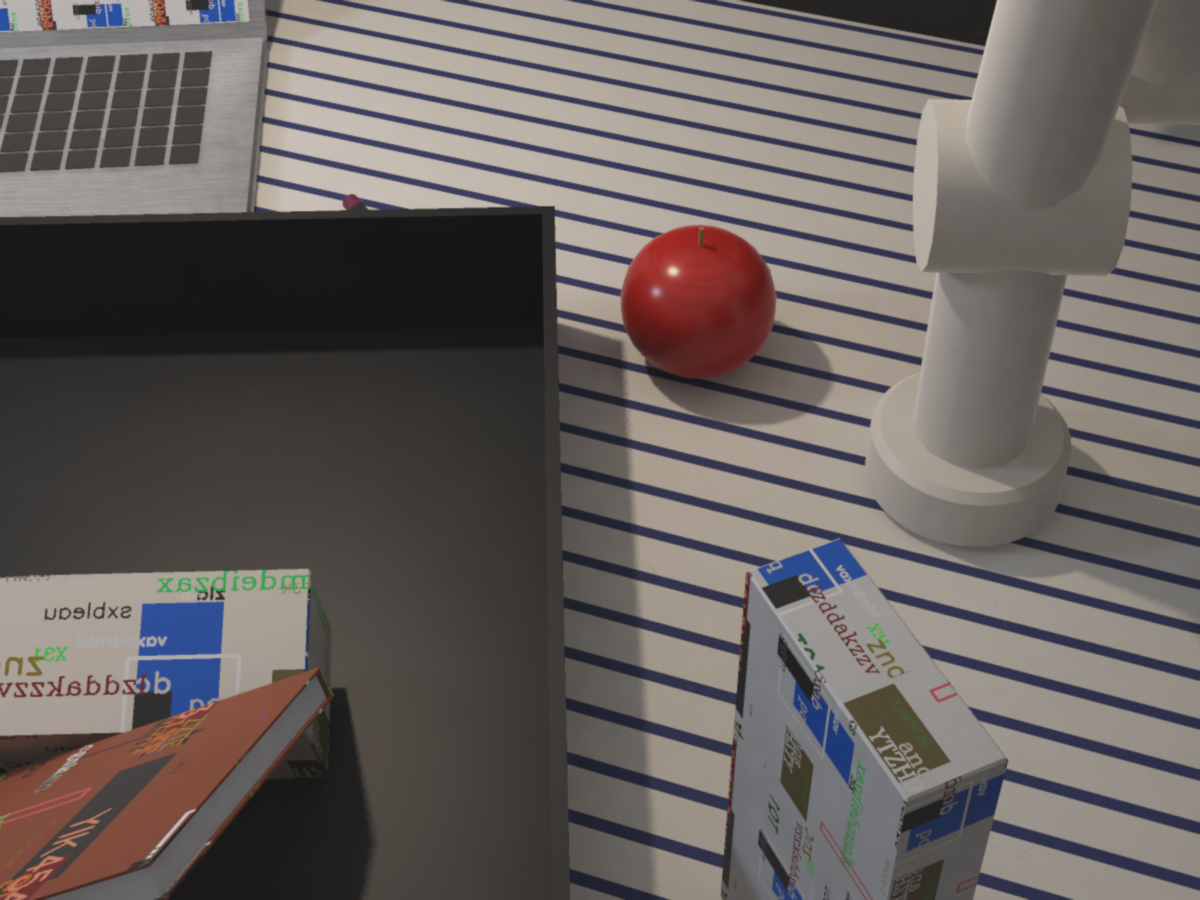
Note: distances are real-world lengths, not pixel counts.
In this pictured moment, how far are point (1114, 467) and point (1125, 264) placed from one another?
6.11 inches

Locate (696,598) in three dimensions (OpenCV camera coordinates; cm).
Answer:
(4.3, 6.6, 83.6)

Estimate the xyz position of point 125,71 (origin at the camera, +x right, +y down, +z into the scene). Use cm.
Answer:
(-27.9, -22.3, 111.0)

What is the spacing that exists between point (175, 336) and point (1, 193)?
6.08 inches

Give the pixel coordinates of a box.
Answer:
[849, 748]

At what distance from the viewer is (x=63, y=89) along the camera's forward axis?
1.095 m

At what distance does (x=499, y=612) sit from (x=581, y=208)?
0.965 ft

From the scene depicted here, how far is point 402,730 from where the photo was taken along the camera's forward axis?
781mm

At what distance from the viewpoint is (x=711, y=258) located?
0.895 metres

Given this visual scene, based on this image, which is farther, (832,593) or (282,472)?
(282,472)

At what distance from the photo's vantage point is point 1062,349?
95.3 centimetres

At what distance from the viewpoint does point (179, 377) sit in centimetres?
93.5

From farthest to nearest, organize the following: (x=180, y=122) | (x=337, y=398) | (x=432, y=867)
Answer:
1. (x=180, y=122)
2. (x=337, y=398)
3. (x=432, y=867)

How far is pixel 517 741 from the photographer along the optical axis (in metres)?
0.777

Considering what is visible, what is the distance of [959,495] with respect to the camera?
2.737 ft

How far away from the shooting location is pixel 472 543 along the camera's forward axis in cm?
85.6

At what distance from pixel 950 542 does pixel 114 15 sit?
1.987ft

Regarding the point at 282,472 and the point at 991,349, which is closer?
the point at 991,349
